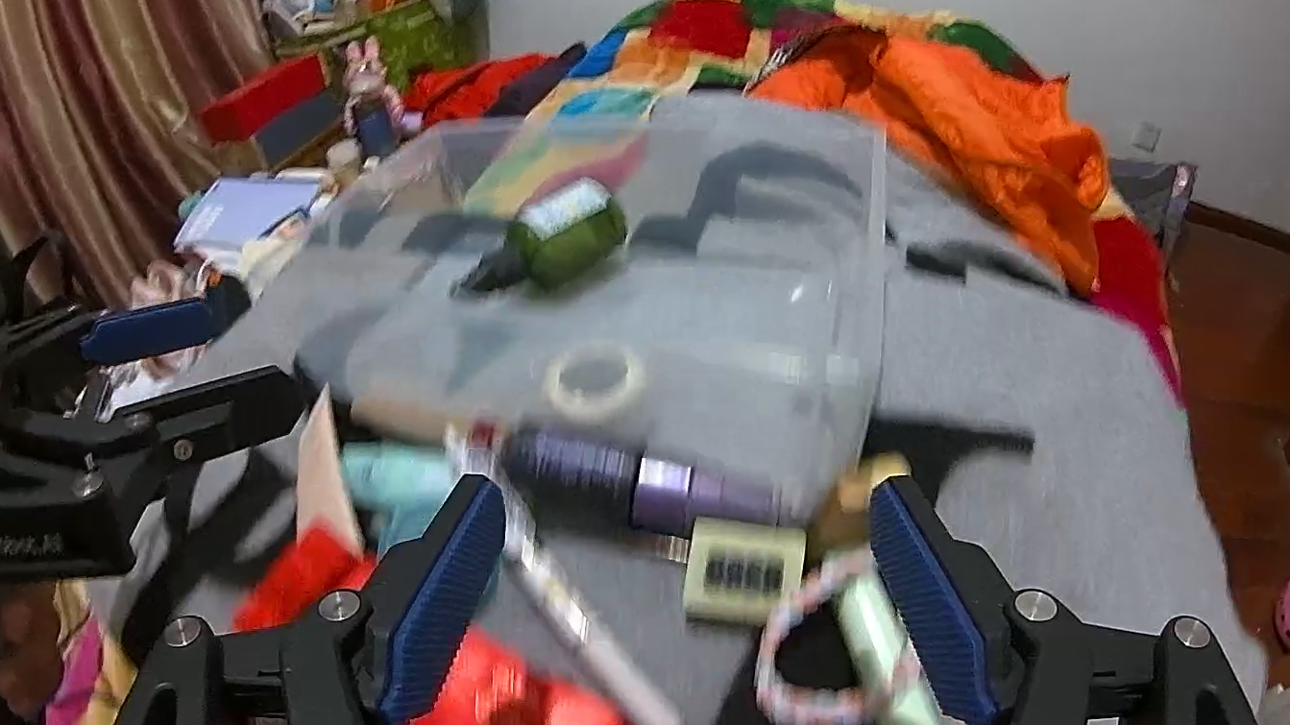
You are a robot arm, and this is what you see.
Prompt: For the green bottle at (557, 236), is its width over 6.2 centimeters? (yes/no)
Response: no

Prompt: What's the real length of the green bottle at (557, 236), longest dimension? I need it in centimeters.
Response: 9.0 centimeters

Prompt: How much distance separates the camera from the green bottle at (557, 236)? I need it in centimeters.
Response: 27.5 centimeters

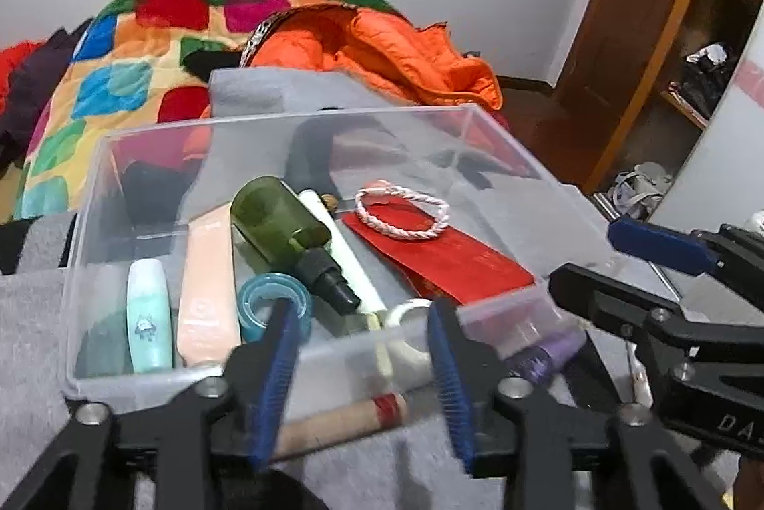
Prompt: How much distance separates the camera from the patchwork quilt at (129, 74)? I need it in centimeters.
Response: 55.5 centimeters

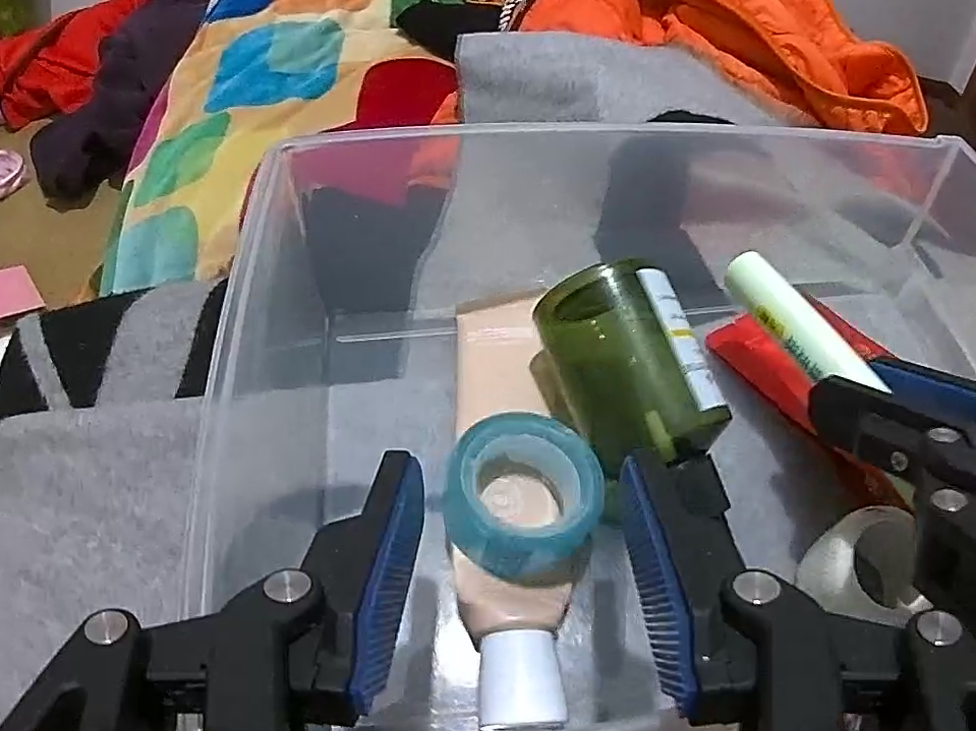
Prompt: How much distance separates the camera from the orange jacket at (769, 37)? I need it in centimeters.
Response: 40.4 centimeters

